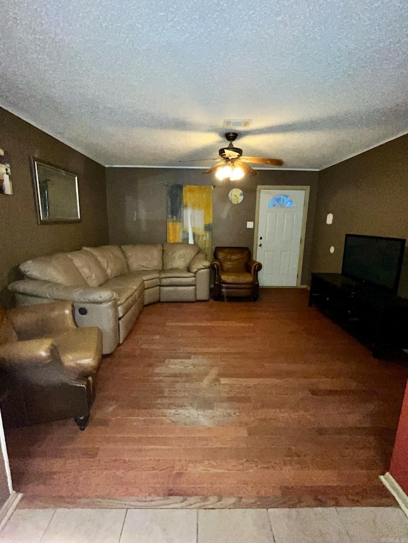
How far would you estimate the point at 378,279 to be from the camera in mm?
2961

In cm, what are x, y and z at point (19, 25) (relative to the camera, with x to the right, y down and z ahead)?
(-96, -129, 131)

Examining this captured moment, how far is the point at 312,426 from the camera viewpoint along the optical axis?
177 cm

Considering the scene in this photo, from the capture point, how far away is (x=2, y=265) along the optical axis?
234 cm

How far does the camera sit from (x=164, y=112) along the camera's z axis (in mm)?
2367

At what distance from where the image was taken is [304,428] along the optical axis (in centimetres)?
175

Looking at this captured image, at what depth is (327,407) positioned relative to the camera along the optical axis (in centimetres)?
195

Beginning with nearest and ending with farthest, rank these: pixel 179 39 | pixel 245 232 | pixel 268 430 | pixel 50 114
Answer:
pixel 179 39
pixel 268 430
pixel 50 114
pixel 245 232

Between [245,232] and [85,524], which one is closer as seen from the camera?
[85,524]

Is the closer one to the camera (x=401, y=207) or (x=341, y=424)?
(x=341, y=424)

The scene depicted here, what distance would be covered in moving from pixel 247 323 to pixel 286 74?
272cm

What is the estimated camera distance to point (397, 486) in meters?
1.33

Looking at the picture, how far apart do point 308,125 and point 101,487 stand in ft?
11.2

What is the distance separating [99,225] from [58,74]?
10.1ft

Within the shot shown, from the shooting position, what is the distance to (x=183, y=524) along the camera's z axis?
1.19m

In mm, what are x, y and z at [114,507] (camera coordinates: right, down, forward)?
(-449, 1184, 1264)

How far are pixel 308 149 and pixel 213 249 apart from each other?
2413mm

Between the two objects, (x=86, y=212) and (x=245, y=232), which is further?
(x=245, y=232)

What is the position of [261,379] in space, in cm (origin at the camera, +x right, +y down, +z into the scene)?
(51, 97, 226)

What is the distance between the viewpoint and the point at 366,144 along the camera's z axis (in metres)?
3.29

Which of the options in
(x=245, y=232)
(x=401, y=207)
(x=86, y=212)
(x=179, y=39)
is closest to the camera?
(x=179, y=39)

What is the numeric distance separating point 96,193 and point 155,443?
163 inches

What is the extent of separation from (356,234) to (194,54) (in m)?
3.14
